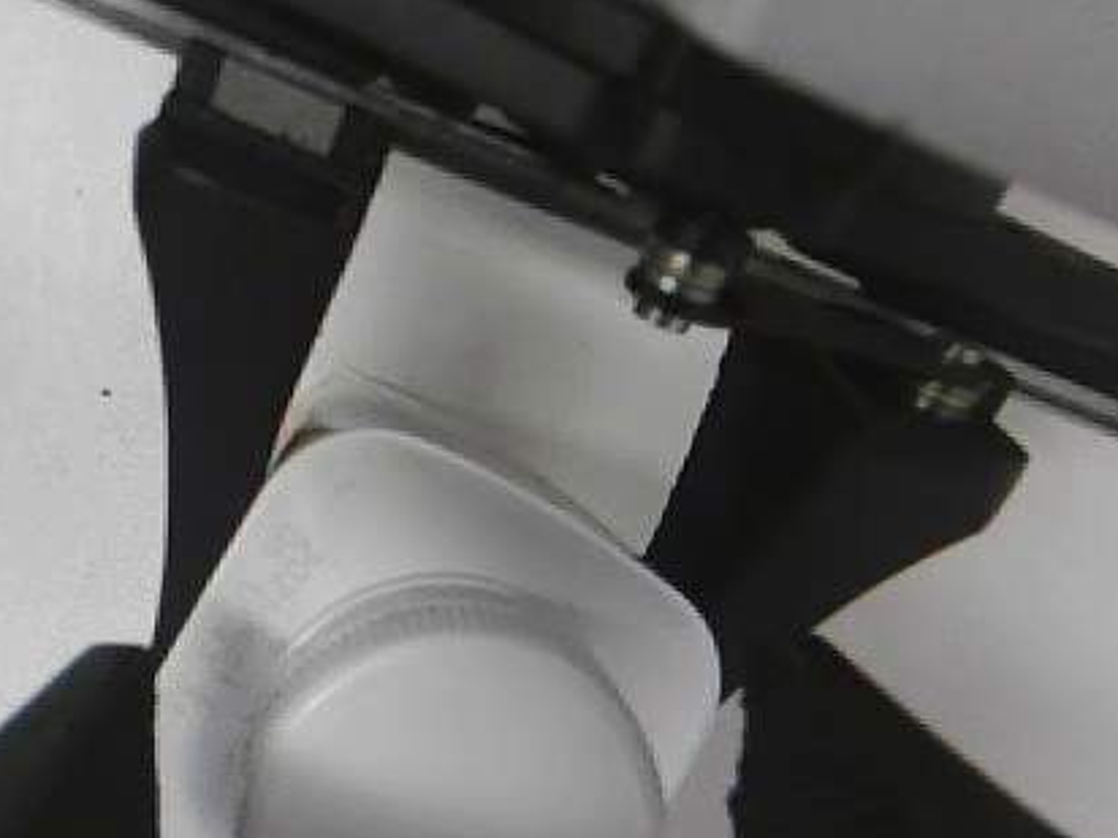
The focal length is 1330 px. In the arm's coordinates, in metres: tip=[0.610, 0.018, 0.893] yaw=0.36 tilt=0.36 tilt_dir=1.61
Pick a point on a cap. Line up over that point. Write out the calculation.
Cap: at (451, 812)
Where the gripper would land: (456, 745)
Gap right in the picture ≈ -0.003 m
Gap up in the picture ≈ -0.001 m
Picture right, in the arm's axes = (cos(yaw), sin(yaw)) = (cos(0.36), sin(0.36)) = (0.936, 0.352)
Picture up, in the arm's axes = (-sin(yaw), cos(yaw)) = (-0.352, 0.936)
Move = gap right * picture right + gap up * picture up = -0.003 * (0.936, 0.352) + (-0.001) * (-0.352, 0.936) = (-0.002, -0.002) m
New position = tip + move = (0.610, 0.018) + (-0.002, -0.002) = (0.608, 0.016) m
Length of the move = sqrt((-0.002)^2 + (-0.002)^2) = 0.003 m
Lined up to begin with (within 0.02 m)? 0.003 < 0.02, so yes
